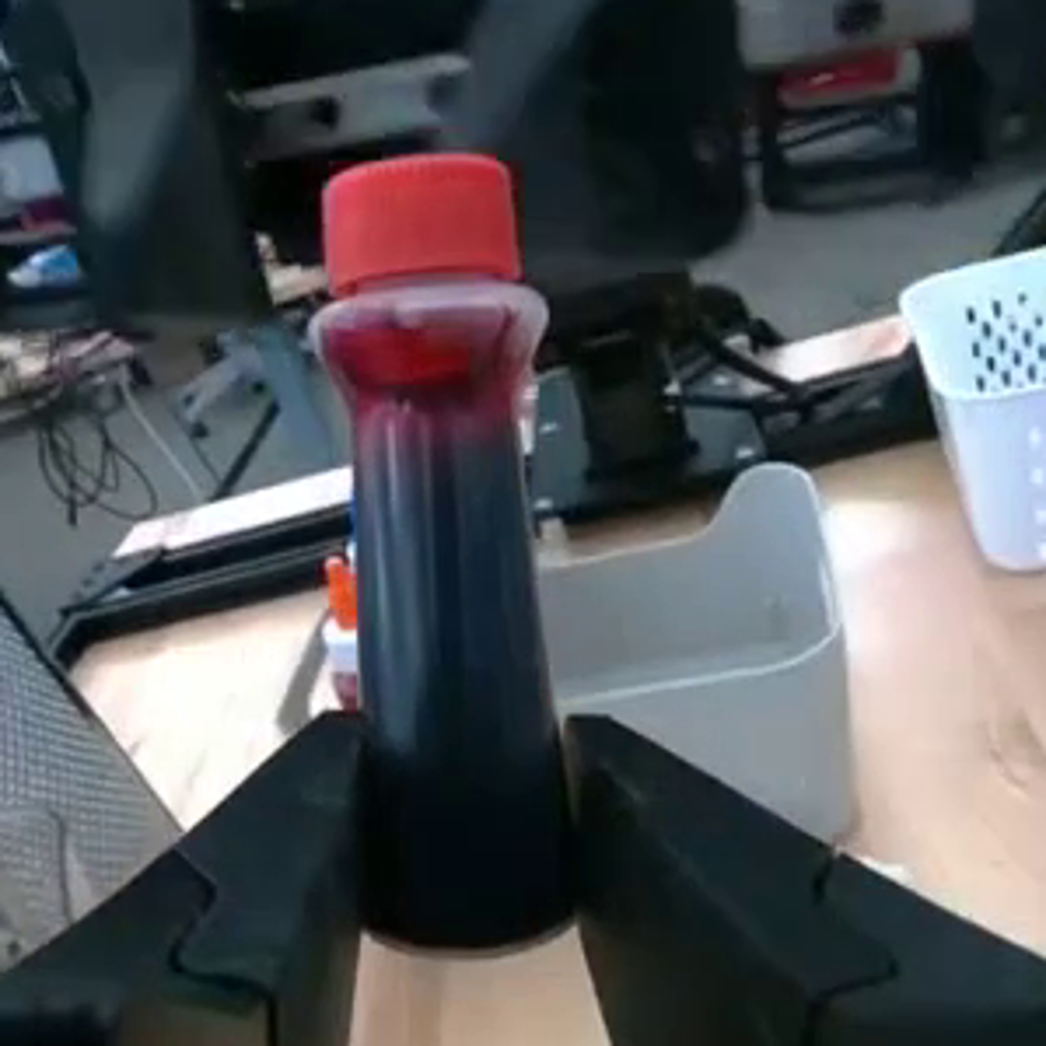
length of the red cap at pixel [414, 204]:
1.6 centimeters
